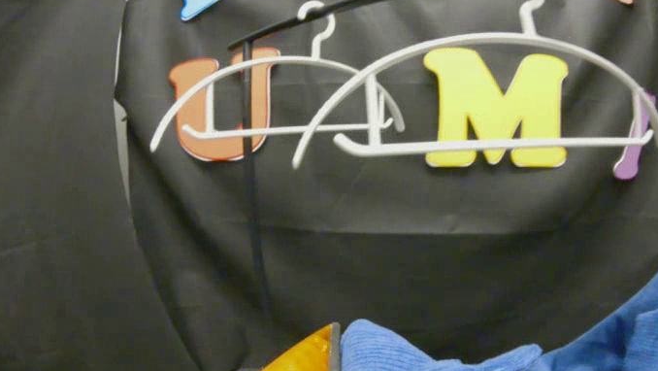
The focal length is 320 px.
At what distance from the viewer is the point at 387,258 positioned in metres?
0.668

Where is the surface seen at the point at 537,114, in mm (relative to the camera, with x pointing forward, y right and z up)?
(523, 428, 173)

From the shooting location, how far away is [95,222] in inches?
23.82

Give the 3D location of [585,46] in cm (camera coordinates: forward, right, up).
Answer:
(44.2, 56.1, 36.2)

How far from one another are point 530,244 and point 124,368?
118.9 centimetres

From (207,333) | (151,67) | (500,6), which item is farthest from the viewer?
(207,333)

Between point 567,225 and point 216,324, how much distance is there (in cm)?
102.8

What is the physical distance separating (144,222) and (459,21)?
0.963 metres

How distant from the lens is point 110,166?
644 millimetres

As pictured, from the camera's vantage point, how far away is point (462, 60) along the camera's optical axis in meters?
0.537

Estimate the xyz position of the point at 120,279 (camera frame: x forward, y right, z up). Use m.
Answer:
(0.657, -0.562, -0.276)

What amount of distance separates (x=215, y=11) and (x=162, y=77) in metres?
0.229

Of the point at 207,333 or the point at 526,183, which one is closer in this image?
the point at 526,183

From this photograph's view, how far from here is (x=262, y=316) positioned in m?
0.789

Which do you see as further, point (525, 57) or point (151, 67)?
point (151, 67)

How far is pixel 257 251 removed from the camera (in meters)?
0.573

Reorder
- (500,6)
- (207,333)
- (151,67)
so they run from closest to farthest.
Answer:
(500,6)
(151,67)
(207,333)

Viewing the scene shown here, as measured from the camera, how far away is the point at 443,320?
0.692m

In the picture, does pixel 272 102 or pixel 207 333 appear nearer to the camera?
pixel 272 102

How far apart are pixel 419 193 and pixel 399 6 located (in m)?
0.463

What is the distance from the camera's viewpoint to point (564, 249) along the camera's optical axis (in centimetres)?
59.9

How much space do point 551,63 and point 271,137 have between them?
63.8 cm

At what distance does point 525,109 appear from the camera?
0.528 meters
